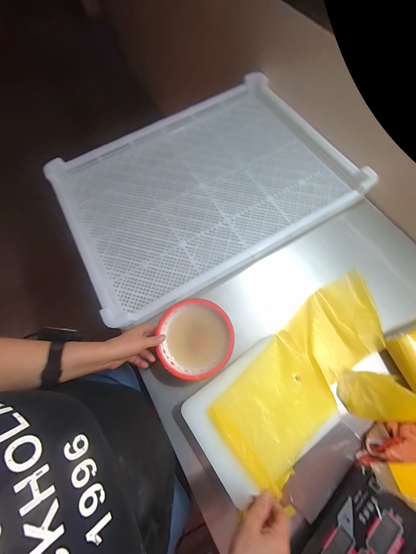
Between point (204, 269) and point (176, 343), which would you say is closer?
point (176, 343)

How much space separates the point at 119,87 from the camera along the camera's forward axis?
0.645 m

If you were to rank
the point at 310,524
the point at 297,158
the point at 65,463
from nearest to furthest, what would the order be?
the point at 65,463 → the point at 310,524 → the point at 297,158

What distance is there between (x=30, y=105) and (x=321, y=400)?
3.189ft

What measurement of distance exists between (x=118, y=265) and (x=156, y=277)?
117 mm

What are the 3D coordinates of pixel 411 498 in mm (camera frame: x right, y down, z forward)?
(339, 370, 365)

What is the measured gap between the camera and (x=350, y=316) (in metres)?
0.529

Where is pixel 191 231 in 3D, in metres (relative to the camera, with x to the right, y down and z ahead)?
(-0.046, -0.132, 0.627)

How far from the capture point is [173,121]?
0.731 metres

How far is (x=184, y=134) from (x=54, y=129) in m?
0.405

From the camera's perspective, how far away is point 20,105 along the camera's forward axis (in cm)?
55.5

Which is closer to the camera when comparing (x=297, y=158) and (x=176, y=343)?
(x=176, y=343)

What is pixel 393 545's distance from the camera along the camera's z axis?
349 mm

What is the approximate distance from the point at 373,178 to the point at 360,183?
0.028 m

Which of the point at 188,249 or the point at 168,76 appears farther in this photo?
the point at 168,76

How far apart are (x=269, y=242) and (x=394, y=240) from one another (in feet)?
1.544

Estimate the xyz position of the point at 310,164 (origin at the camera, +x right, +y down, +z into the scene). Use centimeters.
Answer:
(32.3, -35.5, 68.8)

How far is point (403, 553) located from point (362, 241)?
71.3 centimetres

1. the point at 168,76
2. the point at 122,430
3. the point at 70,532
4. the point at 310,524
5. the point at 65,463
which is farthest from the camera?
the point at 168,76

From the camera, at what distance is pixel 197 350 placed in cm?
50.2

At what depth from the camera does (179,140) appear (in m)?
0.729

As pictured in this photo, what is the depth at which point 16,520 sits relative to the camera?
14.1 centimetres

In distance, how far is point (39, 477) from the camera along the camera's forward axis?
161 millimetres
